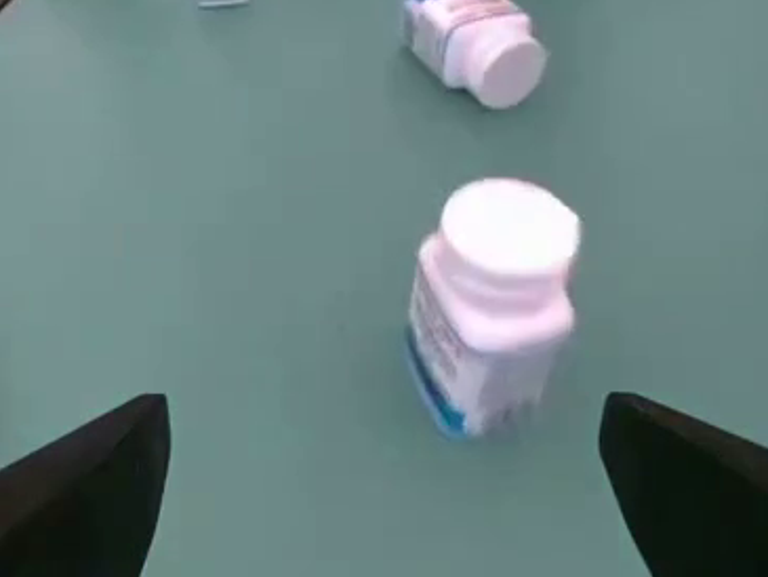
(1) what in-plane offset gets the end effector aligned with the round cap at pixel 510,226 in the wrist cam view
Use cm. Tell me briefly.
Solution: About 4.3 cm right and 0.8 cm up.
(2) How should I move, left or right, to get my gripper in line with the white cap at pixel 506,55? Tell me briefly.
Solution: Right.
(3) would 6.9 cm of forward travel leave the gripper short of the round cap at pixel 510,226
Return a boolean.
Solution: true
(4) How far is it, along the gripper's heading, from the fingertips to the white cap at pixel 506,55? Use cm. Tell me briefly.
Solution: Approximately 26.3 cm.
